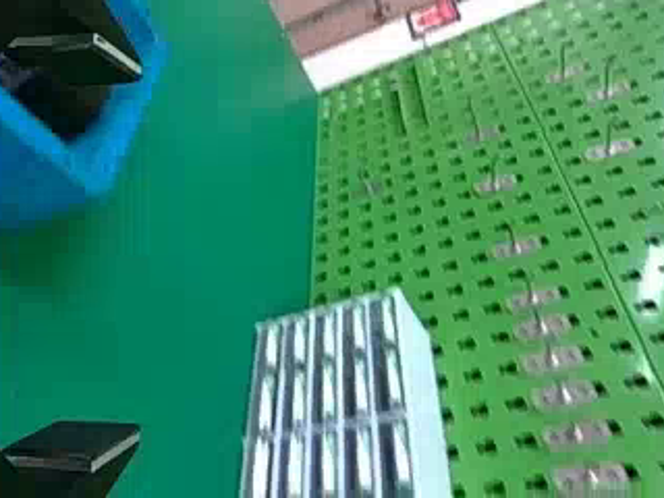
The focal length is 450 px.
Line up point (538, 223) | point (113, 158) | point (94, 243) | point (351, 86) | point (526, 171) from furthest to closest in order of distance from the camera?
point (351, 86) → point (526, 171) → point (538, 223) → point (94, 243) → point (113, 158)

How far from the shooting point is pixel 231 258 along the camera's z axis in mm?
659

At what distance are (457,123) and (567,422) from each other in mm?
654

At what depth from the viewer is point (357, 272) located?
0.844 meters

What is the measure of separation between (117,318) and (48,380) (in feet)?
0.288

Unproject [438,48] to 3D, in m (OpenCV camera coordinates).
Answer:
(0.286, -0.535, 1.180)

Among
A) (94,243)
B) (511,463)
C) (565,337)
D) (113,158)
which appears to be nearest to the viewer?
(113,158)

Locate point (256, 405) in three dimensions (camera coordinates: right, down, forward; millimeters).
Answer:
(-97, 202, 583)

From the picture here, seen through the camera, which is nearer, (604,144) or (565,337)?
(565,337)

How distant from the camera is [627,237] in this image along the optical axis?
0.646 meters

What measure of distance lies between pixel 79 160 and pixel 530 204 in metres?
0.677

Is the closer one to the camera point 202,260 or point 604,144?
point 202,260

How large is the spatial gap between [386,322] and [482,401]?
0.190 m

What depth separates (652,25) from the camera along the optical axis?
880mm

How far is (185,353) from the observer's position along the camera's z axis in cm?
51.9

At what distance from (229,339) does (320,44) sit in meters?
1.456

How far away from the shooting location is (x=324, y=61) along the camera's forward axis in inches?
64.29

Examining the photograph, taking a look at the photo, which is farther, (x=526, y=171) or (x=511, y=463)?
(x=526, y=171)

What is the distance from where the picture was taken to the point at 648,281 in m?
0.597

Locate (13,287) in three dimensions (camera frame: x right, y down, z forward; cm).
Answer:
(-25.1, 3.1, 36.8)

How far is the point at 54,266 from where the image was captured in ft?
1.325

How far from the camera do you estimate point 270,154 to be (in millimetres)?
889

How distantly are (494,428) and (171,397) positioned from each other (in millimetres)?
405
